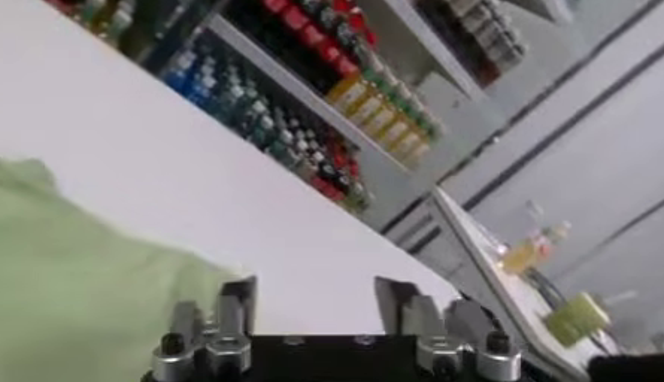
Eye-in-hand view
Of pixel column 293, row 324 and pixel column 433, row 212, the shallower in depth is pixel column 293, row 324.
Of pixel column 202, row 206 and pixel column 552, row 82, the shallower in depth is pixel column 202, row 206.
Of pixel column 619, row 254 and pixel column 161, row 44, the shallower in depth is pixel column 161, row 44.
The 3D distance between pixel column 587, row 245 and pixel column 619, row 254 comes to 20 cm.
